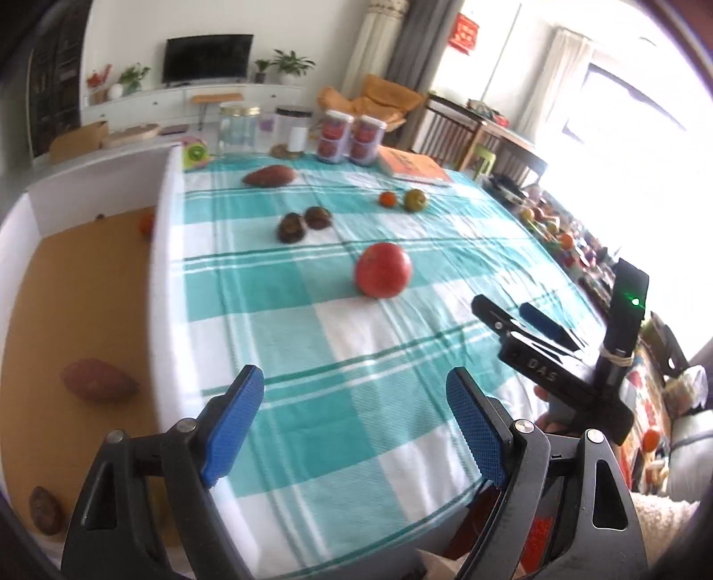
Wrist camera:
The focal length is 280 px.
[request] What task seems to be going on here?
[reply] Food items seem to be getting picked up and moved between the table and the box with grippers.
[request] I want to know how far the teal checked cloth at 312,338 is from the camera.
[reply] 0.28 meters
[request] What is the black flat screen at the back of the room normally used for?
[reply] It is normally used for watching programmes and videos.
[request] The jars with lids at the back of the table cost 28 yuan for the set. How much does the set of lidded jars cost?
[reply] 28 yuan
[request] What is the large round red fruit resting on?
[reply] It is resting on the checked tablecloth.
